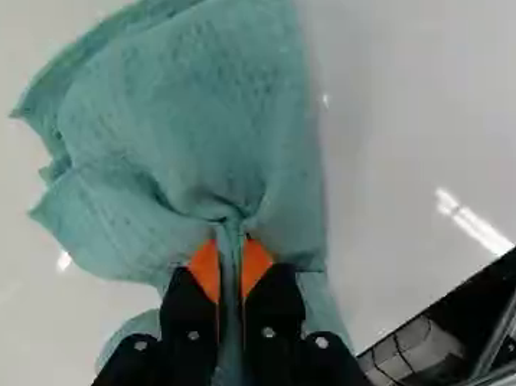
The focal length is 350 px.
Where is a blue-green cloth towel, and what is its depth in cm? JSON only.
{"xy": [172, 117], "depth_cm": 16.5}
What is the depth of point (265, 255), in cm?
15.1
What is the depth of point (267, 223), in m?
0.16
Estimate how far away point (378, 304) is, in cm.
19.9
